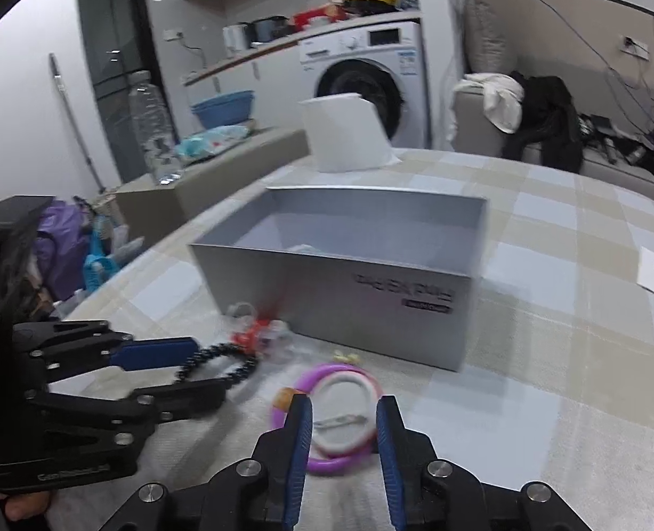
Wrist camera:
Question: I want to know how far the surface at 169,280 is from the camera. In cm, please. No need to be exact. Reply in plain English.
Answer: The range from the camera to the surface at 169,280 is 31 cm.

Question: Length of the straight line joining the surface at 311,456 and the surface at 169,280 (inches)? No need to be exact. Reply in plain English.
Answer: The segment joining the surface at 311,456 and the surface at 169,280 has a length of 10 in.

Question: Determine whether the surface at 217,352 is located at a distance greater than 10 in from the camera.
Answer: no

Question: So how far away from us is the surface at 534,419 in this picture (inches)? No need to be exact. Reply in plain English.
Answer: The surface at 534,419 sits 5 in from the camera.

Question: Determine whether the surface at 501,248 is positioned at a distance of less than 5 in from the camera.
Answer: no

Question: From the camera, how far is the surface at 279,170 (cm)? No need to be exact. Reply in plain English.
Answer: The estimated depth of the surface at 279,170 from the camera is 57 cm.

